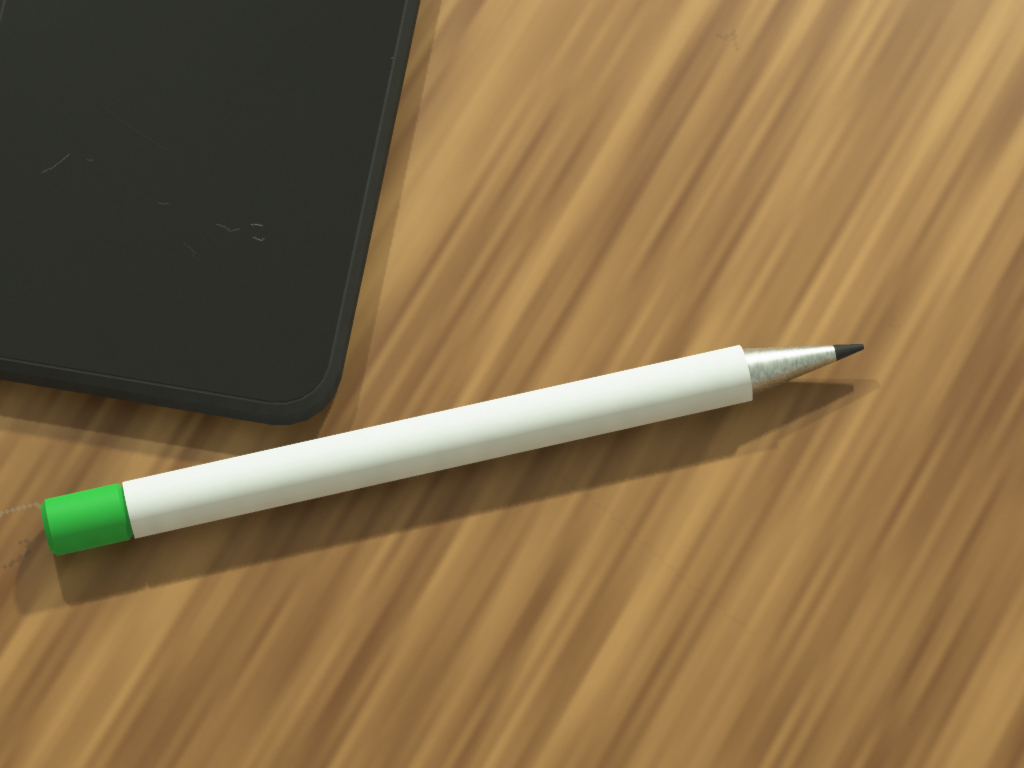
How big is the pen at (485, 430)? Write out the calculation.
Actual size ≈ 14.7 cm
Endpoints: (44, 529), (863, 347)
Size in the image = sqrt((863 - 44)^2 + (529 - 347)^2) = 839 px
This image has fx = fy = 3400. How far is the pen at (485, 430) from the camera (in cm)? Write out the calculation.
Distance = focal length * actual size / size in the image = 3400 * 14.7 / 839 = 59.6 cm
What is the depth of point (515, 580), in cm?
59.3
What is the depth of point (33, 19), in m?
0.622
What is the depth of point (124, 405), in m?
0.604
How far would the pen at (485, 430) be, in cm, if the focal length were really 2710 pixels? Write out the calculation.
Distance = focal length * actual size / size in the image = 2710 * 14.7 / 839 = 47.5 cm
